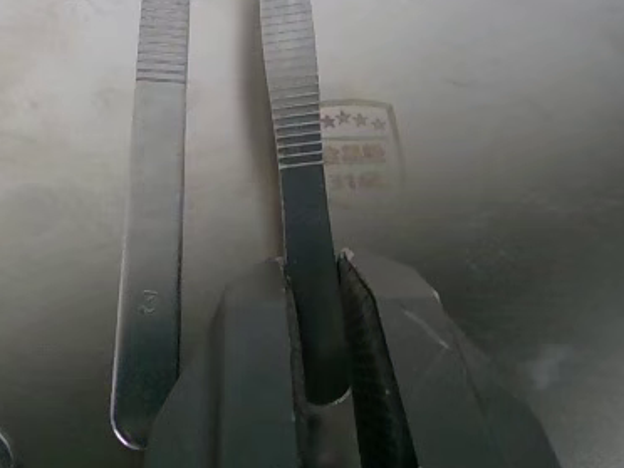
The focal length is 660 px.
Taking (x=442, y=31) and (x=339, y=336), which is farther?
(x=442, y=31)

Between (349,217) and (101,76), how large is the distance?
5.3 cm

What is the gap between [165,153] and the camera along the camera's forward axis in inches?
4.55

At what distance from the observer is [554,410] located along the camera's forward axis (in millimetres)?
109

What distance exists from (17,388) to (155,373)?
2.0cm

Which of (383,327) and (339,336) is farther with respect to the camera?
(339,336)

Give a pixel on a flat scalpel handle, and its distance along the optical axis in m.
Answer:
[155, 176], 0.113 m

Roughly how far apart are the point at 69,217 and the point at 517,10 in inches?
4.22

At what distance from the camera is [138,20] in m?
0.127

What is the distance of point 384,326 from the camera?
0.076 m

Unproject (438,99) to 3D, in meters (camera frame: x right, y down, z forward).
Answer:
(0.025, -0.027, 0.133)

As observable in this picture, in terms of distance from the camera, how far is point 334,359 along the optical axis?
0.098 m

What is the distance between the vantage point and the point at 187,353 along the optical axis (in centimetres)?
10.1

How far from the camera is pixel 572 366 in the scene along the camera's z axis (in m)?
0.114

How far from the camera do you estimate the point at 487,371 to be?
0.071 metres

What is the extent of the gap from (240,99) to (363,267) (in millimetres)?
47

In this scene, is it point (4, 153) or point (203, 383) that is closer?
point (203, 383)

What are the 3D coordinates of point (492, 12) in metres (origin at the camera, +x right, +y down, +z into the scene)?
(0.040, -0.049, 0.149)
